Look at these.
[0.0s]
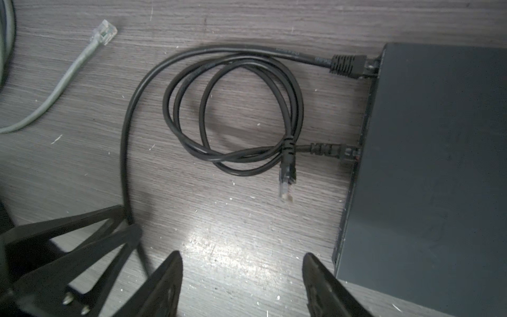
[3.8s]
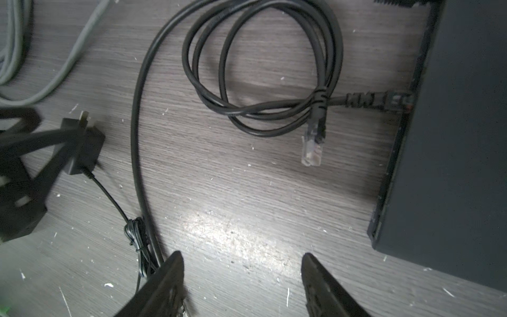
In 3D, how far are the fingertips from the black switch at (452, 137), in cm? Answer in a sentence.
The gap is 12.9 centimetres.

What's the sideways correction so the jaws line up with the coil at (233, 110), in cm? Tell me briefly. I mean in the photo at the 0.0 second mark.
Roughly 0.7 centimetres to the left.

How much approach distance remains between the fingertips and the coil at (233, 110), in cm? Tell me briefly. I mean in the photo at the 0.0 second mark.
About 11.0 centimetres.

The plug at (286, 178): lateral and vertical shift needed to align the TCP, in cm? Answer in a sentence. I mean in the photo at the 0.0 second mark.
Move 3.2 centimetres to the right and 2.1 centimetres up to align with the plug at (286, 178).

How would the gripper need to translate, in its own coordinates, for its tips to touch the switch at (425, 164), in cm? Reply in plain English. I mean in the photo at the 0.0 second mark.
Looks like 12.0 centimetres to the right, 3.3 centimetres up and 3.9 centimetres forward.

